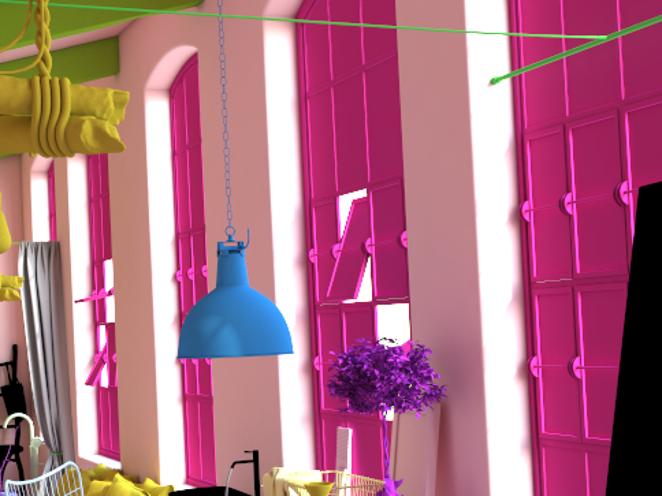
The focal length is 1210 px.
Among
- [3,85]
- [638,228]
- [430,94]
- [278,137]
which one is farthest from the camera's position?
[278,137]

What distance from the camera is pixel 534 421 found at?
474cm

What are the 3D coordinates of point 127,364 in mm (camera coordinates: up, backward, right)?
(-902, -9302, -1574)

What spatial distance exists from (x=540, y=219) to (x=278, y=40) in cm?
248

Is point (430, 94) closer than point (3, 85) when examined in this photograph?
No

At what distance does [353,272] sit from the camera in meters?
6.07

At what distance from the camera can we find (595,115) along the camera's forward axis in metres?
4.40

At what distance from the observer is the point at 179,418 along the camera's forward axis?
8689 millimetres

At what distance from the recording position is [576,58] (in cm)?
451

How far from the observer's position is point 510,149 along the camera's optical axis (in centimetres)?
482

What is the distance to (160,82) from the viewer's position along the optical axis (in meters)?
8.74

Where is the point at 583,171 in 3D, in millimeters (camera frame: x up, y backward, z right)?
(273, -4480, 901)

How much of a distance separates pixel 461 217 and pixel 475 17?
2.55 feet

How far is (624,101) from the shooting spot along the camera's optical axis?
426cm

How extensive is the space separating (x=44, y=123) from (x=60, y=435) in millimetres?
8569

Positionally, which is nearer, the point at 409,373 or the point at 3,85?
the point at 3,85

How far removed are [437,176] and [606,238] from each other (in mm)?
855

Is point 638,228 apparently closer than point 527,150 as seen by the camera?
Yes

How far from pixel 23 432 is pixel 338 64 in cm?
800

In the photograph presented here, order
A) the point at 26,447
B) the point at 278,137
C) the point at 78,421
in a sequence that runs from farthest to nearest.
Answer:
1. the point at 26,447
2. the point at 78,421
3. the point at 278,137

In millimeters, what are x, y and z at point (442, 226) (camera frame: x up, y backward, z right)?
(87, -4948, 444)

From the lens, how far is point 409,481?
505cm

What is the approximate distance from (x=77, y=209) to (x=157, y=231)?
104 inches
